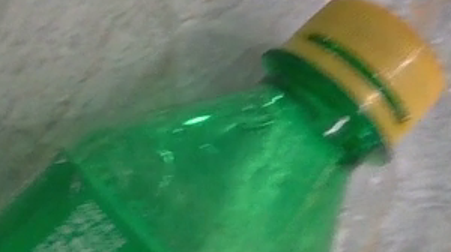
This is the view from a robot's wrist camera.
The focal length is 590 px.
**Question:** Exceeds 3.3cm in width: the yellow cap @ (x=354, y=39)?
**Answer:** nope

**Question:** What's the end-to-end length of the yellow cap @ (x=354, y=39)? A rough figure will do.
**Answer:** 3cm

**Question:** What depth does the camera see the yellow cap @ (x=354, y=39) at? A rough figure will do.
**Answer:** 11cm

